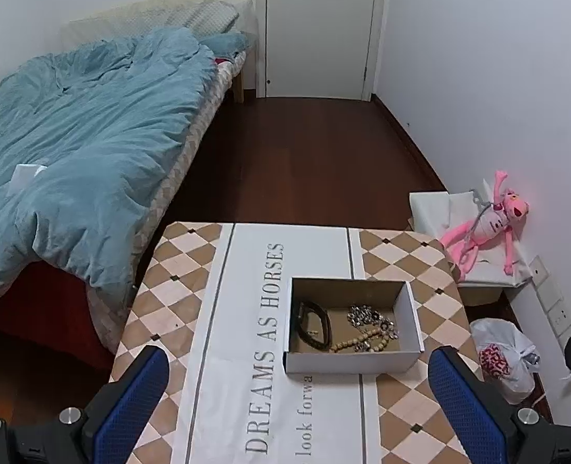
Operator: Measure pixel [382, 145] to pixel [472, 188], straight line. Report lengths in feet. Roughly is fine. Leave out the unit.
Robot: 3
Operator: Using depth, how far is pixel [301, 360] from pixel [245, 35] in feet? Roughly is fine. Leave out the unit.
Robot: 7
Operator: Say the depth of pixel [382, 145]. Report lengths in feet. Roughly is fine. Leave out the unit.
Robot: 6
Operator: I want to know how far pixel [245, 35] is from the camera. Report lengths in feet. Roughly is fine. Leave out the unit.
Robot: 6
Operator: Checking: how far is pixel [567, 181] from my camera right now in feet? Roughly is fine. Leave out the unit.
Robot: 2
